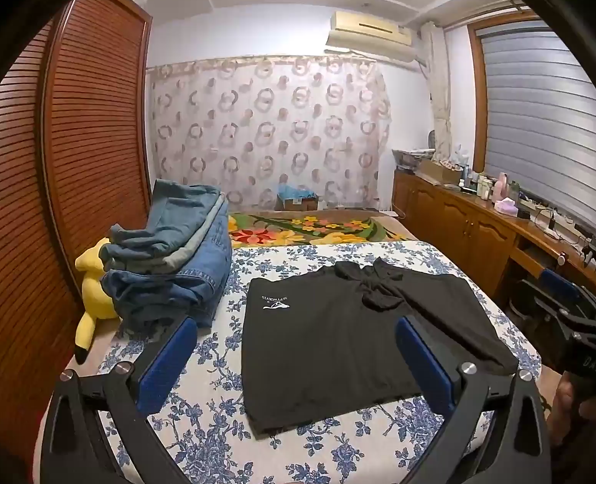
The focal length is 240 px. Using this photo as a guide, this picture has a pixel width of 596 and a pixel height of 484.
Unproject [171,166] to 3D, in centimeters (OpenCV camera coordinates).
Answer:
(-120.0, -73.4, 195.6)

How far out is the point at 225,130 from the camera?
190.5cm

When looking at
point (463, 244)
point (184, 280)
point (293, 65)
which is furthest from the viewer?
point (293, 65)

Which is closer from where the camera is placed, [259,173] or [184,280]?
[184,280]

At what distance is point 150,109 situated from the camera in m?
1.672

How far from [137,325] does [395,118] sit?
8.302 feet

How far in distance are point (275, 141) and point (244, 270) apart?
1.835m

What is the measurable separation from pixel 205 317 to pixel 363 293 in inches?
9.87

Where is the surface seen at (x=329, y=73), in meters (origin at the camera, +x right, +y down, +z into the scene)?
(0.291, -1.561, 1.784)

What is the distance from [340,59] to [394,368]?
240.7 centimetres

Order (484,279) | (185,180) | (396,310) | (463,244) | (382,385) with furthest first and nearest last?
(185,180) → (463,244) → (484,279) → (396,310) → (382,385)

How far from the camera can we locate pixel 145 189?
111.8 centimetres

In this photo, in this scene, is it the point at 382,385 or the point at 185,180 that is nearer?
the point at 382,385

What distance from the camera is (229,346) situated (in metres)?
0.287

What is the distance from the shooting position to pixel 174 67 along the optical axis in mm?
1544

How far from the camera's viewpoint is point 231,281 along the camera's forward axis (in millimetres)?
420

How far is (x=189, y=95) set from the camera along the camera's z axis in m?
1.698

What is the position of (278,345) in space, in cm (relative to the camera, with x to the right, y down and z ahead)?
(-2.6, 13.4, 28.8)

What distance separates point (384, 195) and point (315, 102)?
1.165 meters

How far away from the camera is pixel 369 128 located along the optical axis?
6.651ft

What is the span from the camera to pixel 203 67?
63.21 inches

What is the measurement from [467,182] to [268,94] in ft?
6.137
